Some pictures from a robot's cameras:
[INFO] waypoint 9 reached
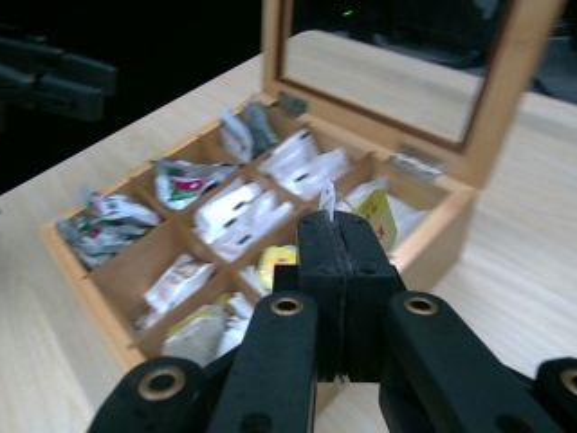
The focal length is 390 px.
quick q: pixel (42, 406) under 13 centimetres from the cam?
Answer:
No.
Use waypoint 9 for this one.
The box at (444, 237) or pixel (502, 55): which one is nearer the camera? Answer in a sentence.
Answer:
Pixel (502, 55) is nearer.
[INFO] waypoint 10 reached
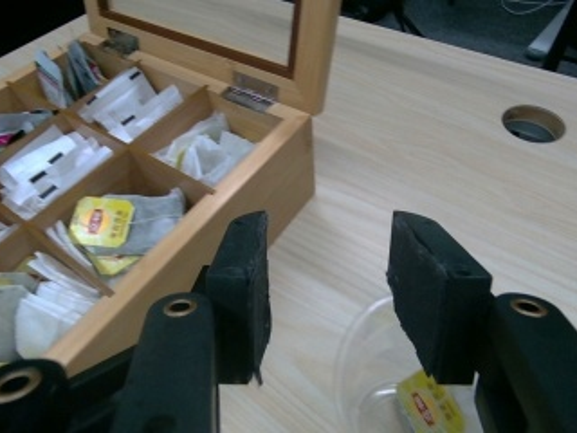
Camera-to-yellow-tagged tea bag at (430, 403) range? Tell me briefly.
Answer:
Depth: 17.3 centimetres.
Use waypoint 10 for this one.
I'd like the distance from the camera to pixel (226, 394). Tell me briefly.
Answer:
About 21.7 centimetres from the camera.
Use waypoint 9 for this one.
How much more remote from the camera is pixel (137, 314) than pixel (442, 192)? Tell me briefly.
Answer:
Around 4.0 centimetres, I think.
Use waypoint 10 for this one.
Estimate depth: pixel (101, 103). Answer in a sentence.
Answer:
It's 27.7 centimetres away.
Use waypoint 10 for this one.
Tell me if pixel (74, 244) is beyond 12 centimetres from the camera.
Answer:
Yes.
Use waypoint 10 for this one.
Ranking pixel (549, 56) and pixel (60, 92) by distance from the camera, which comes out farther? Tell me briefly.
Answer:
Pixel (549, 56), by depth.
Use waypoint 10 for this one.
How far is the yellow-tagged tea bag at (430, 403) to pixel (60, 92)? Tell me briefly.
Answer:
About 30.0 centimetres, straight-line.
